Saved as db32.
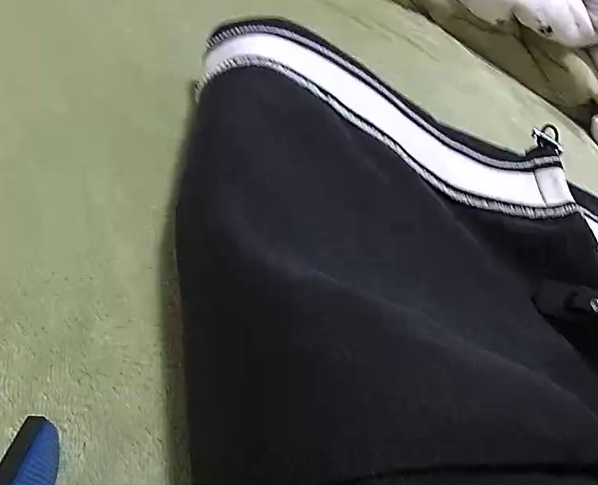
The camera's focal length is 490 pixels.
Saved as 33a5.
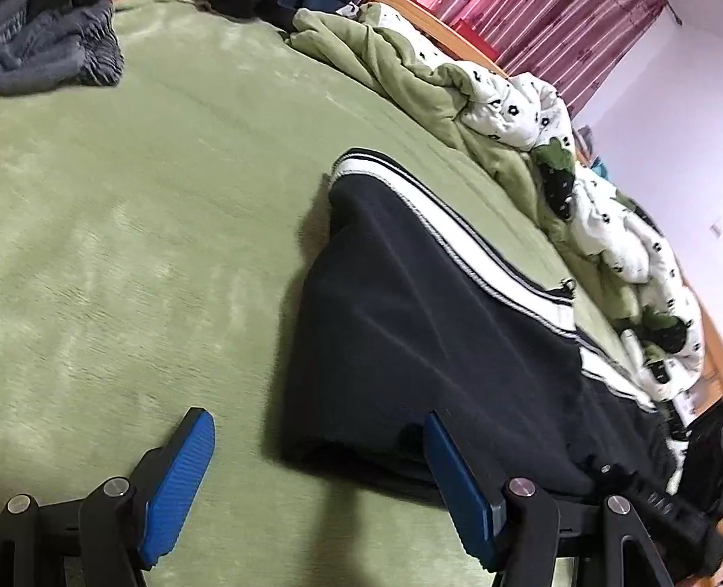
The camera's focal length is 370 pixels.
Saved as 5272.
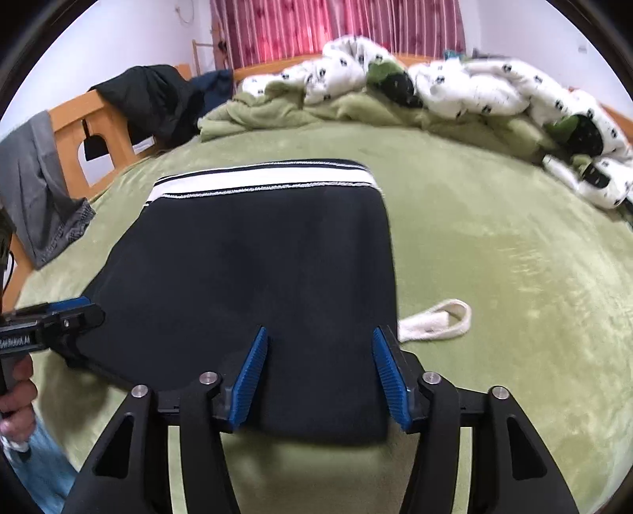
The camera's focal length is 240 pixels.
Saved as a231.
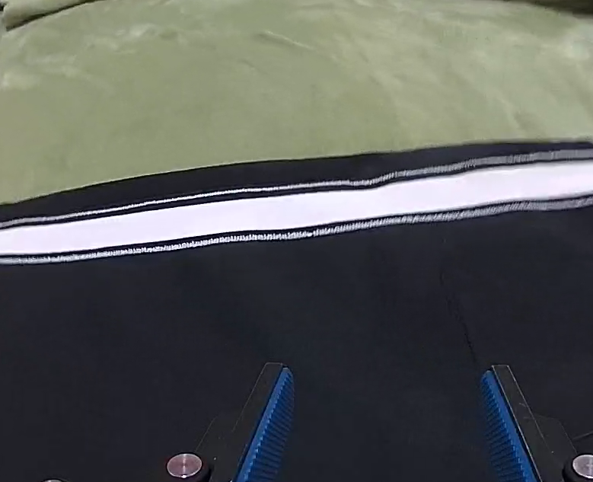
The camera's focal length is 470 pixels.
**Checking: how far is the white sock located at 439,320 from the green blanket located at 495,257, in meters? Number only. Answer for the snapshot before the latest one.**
0.114

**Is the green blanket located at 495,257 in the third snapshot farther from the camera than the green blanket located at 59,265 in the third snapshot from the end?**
Yes.

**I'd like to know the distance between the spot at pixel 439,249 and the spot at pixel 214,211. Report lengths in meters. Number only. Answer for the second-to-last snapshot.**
0.219

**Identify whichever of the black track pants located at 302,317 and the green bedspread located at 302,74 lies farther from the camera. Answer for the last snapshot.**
green bedspread

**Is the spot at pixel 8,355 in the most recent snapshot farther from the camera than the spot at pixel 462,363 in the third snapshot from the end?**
Yes.

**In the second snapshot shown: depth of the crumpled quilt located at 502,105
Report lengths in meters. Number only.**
0.693

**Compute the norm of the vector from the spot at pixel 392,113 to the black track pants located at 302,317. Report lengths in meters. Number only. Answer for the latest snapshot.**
0.228

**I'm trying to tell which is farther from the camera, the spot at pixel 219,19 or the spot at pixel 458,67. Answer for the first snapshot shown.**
spot at pixel 458,67

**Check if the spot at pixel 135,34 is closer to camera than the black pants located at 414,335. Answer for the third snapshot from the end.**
No.

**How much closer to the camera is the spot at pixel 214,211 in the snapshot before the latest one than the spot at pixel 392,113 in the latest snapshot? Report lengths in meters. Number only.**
0.200

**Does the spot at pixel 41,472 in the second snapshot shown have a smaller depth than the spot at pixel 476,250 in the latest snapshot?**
Yes.

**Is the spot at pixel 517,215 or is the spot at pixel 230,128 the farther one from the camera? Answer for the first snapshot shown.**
spot at pixel 517,215

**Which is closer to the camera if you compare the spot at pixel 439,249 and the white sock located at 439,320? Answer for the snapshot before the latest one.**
white sock located at 439,320

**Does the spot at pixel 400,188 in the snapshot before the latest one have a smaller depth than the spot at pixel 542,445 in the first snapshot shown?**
No.

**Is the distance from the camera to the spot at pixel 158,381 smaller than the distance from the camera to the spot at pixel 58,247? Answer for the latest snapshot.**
Yes.

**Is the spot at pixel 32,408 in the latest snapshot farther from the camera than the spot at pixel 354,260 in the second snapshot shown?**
Yes.

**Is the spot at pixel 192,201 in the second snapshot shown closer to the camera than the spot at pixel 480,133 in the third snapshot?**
Yes.

